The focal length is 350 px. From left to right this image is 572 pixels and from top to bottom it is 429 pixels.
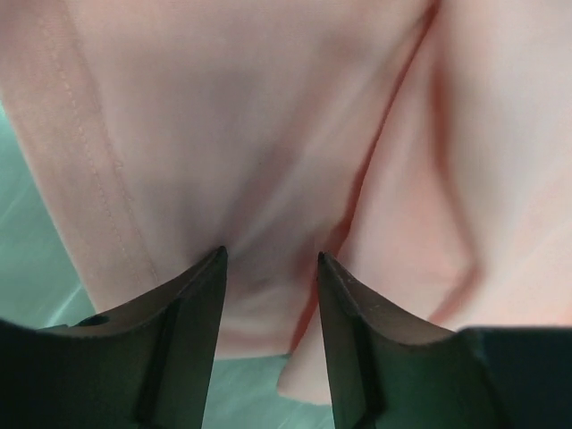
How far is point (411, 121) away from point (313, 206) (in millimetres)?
53

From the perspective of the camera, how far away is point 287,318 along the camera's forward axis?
183mm

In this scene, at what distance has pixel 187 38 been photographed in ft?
0.352

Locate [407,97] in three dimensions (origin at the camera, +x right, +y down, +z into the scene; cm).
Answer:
(4.9, -4.7, 13.7)

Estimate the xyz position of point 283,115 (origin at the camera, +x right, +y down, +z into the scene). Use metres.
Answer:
(0.000, -0.037, 0.128)

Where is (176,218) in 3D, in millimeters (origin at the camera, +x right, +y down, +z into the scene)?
(-42, 1, 137)

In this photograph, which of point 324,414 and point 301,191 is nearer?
point 301,191

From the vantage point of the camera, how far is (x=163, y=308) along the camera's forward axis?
83 millimetres

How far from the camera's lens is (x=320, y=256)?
0.147 m

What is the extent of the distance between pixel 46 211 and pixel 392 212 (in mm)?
138

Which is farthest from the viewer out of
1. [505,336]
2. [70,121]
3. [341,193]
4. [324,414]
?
[324,414]

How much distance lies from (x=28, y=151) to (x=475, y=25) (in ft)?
0.517

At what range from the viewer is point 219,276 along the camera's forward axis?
0.448 feet

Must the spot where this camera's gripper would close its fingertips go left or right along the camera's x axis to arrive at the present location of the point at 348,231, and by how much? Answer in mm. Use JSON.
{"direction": "right", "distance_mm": 35}

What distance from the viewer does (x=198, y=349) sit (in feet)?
0.348

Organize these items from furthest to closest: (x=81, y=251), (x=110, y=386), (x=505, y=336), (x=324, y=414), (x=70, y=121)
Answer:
(x=324, y=414)
(x=81, y=251)
(x=70, y=121)
(x=110, y=386)
(x=505, y=336)

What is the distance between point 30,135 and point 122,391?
0.090m

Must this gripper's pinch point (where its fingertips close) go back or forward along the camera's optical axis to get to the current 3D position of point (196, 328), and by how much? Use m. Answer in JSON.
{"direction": "back", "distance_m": 0.046}

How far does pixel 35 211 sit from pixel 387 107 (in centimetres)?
13.5

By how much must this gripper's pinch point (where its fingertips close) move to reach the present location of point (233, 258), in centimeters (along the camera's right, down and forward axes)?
(-1.6, 0.1, 0.5)

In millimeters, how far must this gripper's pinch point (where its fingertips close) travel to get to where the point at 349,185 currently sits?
46

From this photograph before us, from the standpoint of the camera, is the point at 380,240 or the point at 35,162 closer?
the point at 35,162

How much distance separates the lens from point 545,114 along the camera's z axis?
15.3 cm

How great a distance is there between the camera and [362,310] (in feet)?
0.276

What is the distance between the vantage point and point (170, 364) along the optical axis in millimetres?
81

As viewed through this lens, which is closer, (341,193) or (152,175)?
(152,175)

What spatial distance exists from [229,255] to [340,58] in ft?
0.295
